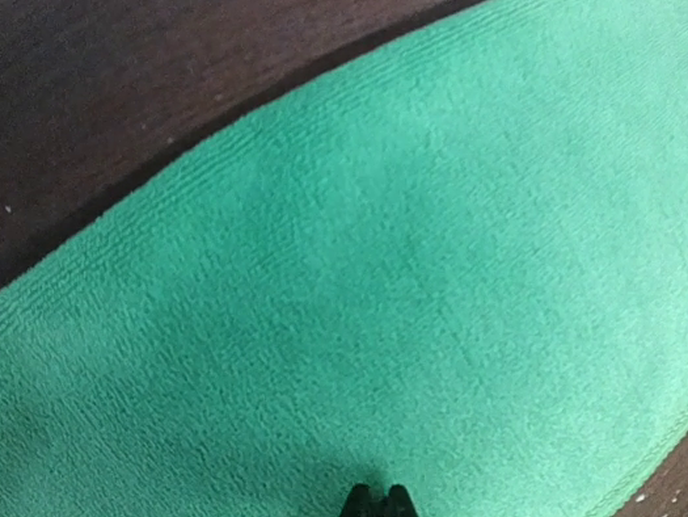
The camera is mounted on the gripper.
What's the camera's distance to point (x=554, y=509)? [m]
0.101
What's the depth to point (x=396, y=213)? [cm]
9.4
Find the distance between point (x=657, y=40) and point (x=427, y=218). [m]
0.105
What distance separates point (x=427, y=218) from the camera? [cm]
9.5
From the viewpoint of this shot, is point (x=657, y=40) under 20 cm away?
Yes
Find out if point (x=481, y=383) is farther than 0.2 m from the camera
No
